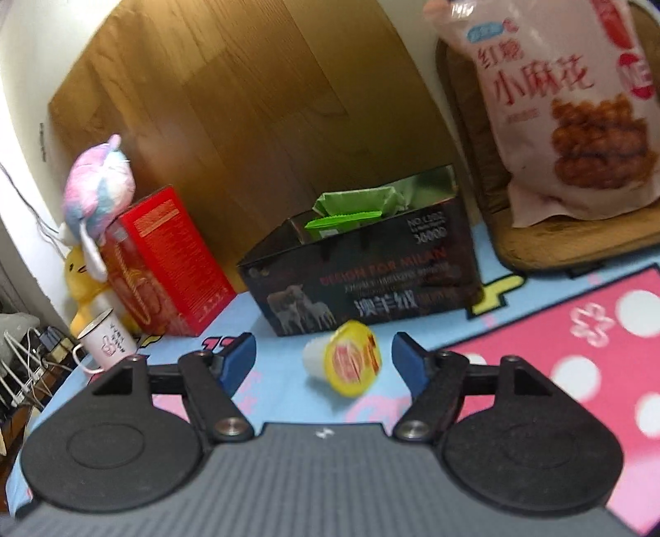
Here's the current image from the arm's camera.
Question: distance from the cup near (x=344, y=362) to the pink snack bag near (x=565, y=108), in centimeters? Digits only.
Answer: 26.1

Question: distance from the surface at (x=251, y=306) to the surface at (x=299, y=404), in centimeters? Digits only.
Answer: 20.8

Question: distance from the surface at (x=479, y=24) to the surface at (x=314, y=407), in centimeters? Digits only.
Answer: 34.0

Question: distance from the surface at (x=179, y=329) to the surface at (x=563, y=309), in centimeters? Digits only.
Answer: 44.9

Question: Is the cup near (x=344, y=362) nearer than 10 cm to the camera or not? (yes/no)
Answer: no

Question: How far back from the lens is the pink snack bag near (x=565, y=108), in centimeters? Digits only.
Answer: 16.4

